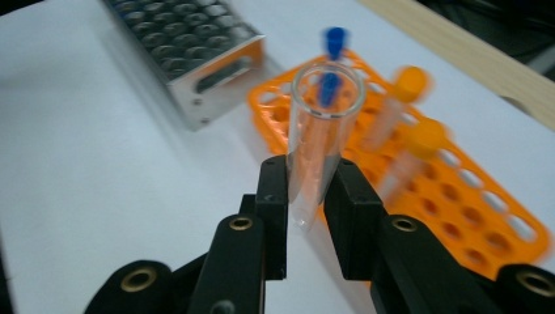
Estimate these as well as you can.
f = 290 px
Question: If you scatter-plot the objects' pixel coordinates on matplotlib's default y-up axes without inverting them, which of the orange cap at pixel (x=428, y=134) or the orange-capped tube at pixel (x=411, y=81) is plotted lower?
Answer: the orange-capped tube

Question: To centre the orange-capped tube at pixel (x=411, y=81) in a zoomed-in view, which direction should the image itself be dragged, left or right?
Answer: left

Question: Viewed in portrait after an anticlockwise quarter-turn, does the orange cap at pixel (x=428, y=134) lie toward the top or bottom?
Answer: top

